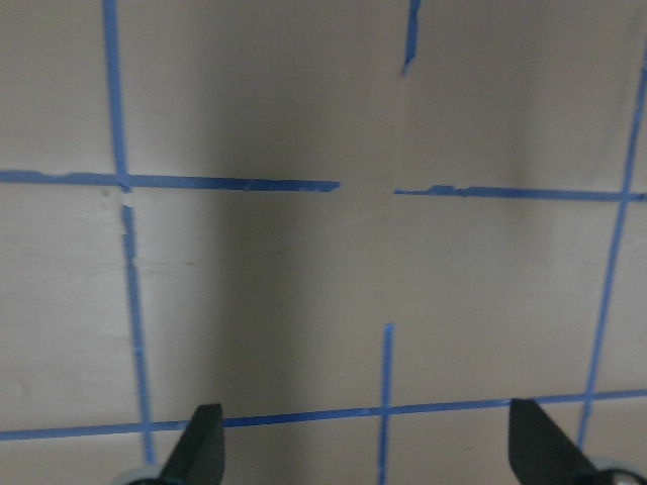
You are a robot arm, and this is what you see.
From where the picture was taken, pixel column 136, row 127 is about 387 mm away.
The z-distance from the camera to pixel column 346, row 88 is 409 mm.
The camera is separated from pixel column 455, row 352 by 498 mm.
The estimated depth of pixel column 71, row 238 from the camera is 400 mm.
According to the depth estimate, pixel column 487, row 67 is 427 mm from the camera.
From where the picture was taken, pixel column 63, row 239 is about 399 mm away.
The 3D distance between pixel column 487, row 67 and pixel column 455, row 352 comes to 285 mm.
